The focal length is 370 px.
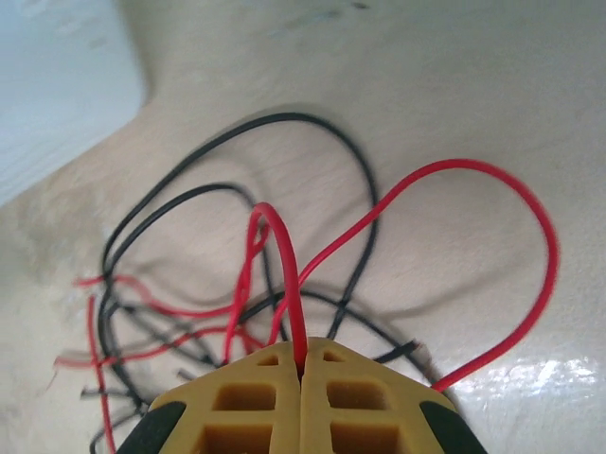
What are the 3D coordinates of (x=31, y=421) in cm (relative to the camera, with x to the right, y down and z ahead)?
(-19.1, 14.0, 26.3)

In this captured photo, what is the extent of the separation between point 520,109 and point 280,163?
0.289 feet

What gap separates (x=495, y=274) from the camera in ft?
0.426

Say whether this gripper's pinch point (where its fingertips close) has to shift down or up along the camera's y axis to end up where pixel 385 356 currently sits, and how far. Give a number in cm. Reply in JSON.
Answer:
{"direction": "down", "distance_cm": 1.9}

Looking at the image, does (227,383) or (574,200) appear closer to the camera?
(227,383)

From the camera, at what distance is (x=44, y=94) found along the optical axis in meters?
0.196

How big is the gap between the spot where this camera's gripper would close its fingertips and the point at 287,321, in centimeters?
7.2

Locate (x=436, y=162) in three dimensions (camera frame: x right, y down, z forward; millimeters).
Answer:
(48, -22, 132)

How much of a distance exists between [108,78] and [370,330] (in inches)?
6.58

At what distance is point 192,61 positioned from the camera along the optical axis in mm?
165

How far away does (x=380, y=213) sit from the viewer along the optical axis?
0.143 meters

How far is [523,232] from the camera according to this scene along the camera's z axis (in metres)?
0.125

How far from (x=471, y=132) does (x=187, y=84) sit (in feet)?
0.398

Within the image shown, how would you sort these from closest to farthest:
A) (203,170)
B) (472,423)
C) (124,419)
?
1. (472,423)
2. (203,170)
3. (124,419)

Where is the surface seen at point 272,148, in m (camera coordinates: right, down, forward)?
(-0.012, -0.032, 0.156)

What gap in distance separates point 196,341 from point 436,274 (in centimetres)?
12.3

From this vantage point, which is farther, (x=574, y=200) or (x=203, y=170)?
(x=203, y=170)

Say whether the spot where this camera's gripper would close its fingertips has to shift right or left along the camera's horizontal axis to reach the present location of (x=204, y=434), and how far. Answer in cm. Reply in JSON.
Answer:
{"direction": "left", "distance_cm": 1.6}

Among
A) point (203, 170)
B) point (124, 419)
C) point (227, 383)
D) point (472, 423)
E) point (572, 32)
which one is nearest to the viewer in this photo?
point (227, 383)

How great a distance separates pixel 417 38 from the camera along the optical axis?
0.128 meters

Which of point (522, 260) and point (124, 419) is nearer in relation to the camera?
point (522, 260)

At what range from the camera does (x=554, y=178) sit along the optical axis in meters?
0.119

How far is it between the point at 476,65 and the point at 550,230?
59mm

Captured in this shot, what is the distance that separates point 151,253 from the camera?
0.193 m

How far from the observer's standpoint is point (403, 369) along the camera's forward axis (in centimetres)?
14.8

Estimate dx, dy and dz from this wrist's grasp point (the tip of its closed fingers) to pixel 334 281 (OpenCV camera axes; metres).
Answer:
(0.013, -0.010, 0.061)

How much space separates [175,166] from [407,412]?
152 mm
